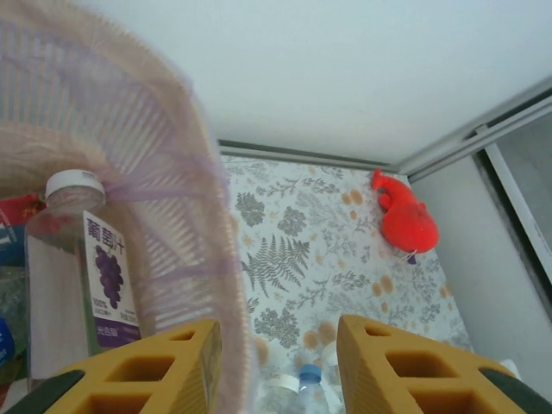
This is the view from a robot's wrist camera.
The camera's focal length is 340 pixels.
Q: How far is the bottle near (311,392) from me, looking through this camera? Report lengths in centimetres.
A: I'd say 51.2 centimetres.
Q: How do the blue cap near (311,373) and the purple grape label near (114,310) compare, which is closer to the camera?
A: That would be the purple grape label.
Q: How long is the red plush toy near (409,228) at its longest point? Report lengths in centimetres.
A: That's around 19.7 centimetres.
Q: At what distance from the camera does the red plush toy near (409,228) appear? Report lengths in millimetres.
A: Roughly 725 millimetres.
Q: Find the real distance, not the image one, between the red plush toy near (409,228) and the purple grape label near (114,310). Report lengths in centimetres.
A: Close to 64.4 centimetres.
